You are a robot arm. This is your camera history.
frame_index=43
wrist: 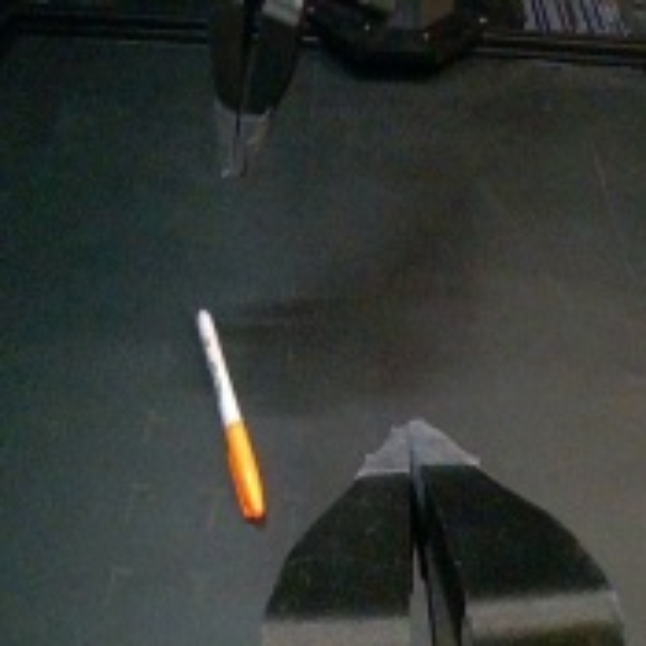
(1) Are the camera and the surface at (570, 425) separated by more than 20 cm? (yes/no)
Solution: Yes
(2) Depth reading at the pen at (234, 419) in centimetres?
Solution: 38.5 cm
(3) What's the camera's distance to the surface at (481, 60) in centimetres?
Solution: 65.2 cm
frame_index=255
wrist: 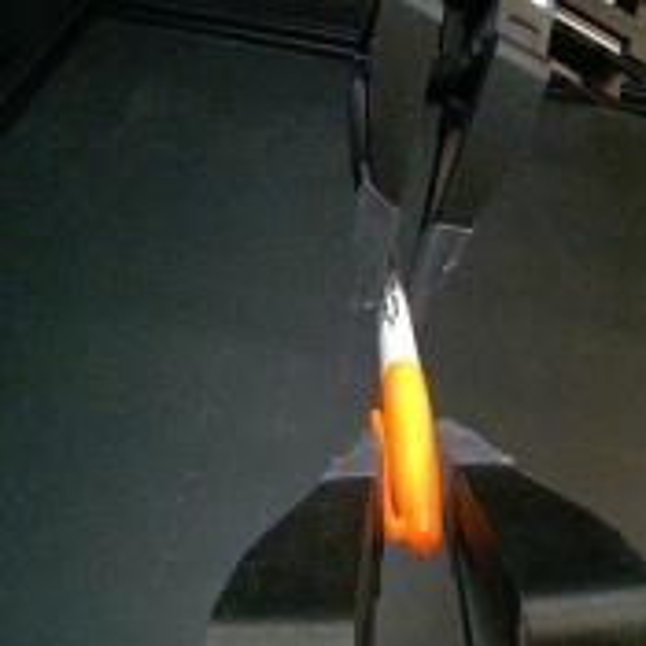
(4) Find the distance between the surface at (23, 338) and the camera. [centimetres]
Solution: 43.2 cm
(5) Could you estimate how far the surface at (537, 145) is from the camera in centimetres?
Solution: 59.2 cm
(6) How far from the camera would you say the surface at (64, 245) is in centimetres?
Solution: 48.6 cm
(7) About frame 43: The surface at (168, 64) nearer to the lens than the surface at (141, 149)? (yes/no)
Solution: No
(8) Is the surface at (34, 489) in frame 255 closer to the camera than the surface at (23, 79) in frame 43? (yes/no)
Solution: Yes
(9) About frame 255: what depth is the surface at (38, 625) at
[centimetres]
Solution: 32.0 cm
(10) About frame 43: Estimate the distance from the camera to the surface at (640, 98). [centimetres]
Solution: 60.6 cm
